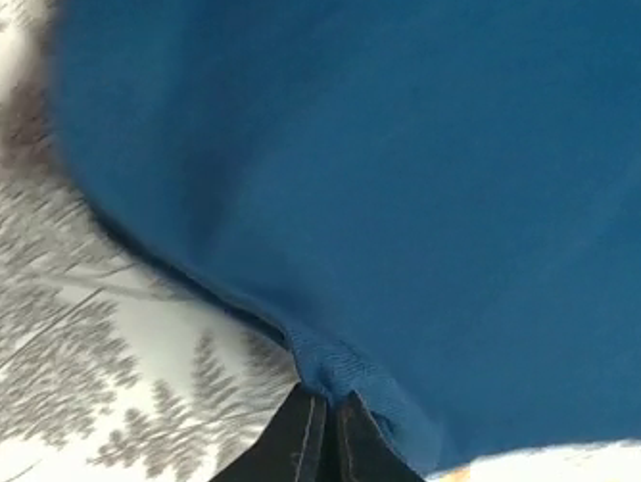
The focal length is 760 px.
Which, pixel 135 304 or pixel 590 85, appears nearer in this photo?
pixel 135 304

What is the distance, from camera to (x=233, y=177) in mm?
215

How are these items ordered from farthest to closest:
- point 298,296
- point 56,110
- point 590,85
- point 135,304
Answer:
point 590,85 > point 298,296 > point 135,304 > point 56,110

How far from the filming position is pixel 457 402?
0.305m

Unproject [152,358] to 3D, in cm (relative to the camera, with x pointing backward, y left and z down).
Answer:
(-22.5, 5.0, 3.5)

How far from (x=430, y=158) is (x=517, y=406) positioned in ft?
0.449

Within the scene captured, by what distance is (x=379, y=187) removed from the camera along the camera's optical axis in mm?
242

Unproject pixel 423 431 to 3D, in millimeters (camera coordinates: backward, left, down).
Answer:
(-296, -41, 76)

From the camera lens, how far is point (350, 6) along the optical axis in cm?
21.2

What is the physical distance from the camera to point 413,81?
0.233m

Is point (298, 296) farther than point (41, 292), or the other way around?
point (298, 296)

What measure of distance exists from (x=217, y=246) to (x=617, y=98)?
0.163 meters

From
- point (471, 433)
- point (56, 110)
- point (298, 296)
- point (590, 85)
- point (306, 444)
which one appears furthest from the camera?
point (471, 433)

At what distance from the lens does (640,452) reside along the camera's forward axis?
42.1 cm

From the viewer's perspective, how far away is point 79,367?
21.3cm

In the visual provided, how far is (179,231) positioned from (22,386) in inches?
2.40

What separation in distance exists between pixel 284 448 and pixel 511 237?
0.644 feet

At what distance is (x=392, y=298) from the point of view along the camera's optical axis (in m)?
0.264

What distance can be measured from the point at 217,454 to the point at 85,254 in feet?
0.289

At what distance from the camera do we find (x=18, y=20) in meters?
0.176

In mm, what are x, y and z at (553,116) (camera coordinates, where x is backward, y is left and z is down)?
(-269, -82, -44)

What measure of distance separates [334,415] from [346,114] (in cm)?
12.3
